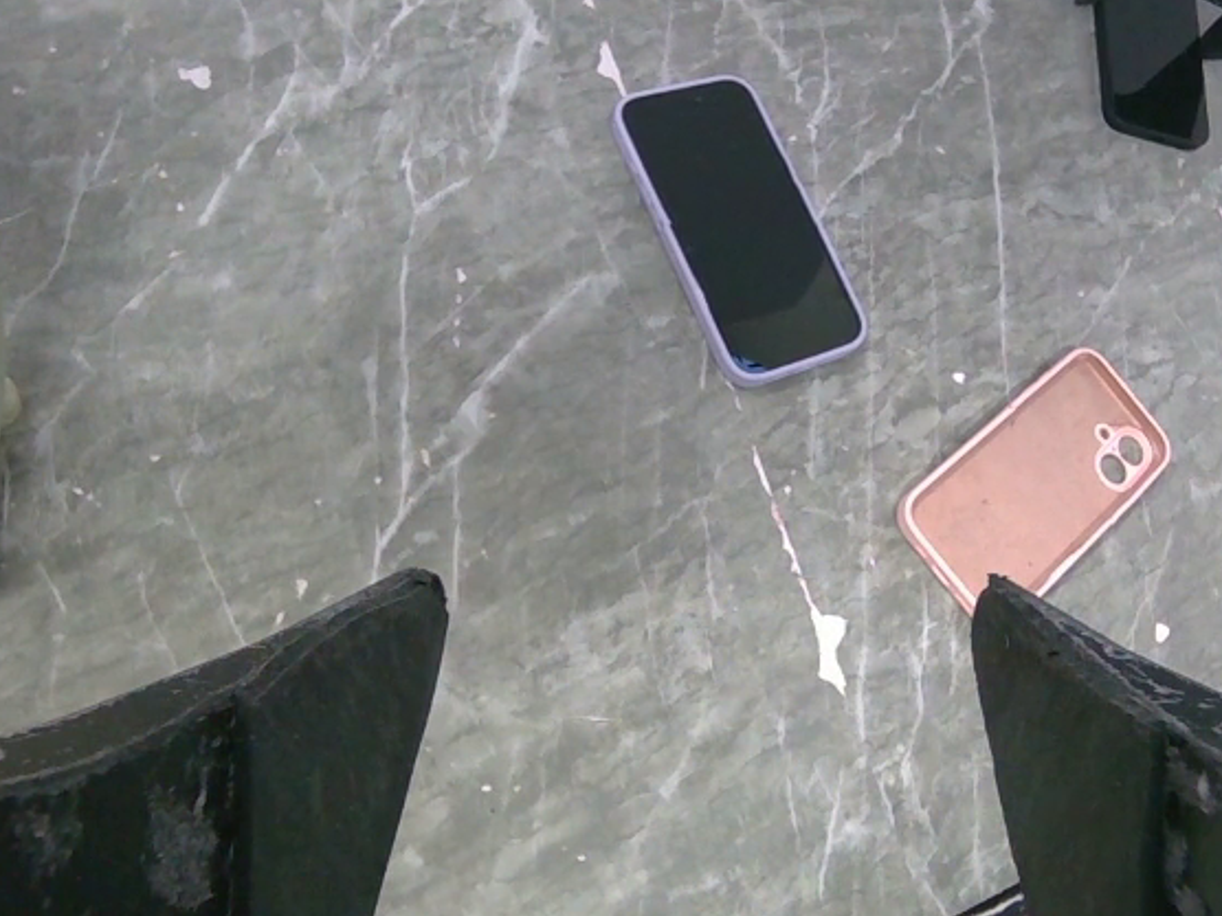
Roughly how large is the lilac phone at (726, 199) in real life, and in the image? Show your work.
True size ~ 15.2 cm
Edges: (676, 86), (805, 373)
Apparent size = sqrt((805 - 676)**2 + (373 - 86)**2) = 315 px
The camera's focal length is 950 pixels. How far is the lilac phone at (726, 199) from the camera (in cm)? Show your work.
Depth = focal length * true size / apparent size = 950 * 15.2 / 315 = 45.8 cm
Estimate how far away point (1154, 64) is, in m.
0.569
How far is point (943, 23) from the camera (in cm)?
53.3
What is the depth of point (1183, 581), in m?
0.479
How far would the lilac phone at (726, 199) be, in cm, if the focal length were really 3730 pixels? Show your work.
Depth = focal length * true size / apparent size = 3730 * 15.2 / 315 = 180.0 cm
